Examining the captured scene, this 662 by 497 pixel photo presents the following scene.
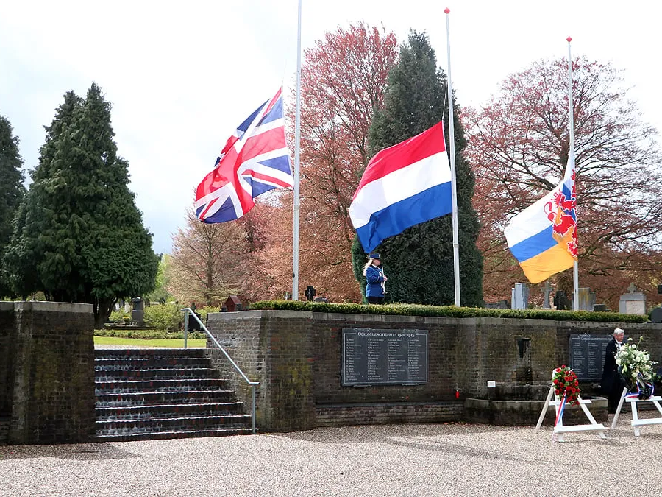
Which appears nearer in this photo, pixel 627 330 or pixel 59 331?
pixel 59 331

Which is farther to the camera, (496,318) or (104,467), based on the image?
(496,318)

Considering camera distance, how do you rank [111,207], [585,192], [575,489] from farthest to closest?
1. [111,207]
2. [585,192]
3. [575,489]

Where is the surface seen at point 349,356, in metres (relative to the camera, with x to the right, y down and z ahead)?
(0.33, 1.96, 14.01)

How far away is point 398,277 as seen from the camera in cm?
2285

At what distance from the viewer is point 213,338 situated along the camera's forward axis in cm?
1398

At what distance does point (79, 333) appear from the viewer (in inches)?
449

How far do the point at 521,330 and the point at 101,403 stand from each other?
8.01 meters

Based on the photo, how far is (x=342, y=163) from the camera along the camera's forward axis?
27.9m

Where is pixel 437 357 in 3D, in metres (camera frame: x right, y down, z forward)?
(2.07, 2.12, 14.98)

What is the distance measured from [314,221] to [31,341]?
17.4m

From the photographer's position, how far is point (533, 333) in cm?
1545

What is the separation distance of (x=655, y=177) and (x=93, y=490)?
25127 mm

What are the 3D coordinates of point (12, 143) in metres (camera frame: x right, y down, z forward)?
(-18.56, -6.15, 46.09)

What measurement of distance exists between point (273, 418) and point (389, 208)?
15.7 feet

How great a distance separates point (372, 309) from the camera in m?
14.5

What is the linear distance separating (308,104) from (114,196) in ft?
43.5

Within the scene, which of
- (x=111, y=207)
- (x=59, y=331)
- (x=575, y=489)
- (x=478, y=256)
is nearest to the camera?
(x=575, y=489)

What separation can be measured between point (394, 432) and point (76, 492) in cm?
636

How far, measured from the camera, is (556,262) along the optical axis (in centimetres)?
1688

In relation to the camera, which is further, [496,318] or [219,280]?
[219,280]

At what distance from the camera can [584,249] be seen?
27.8 metres

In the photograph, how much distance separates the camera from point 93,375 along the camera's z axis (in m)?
11.4
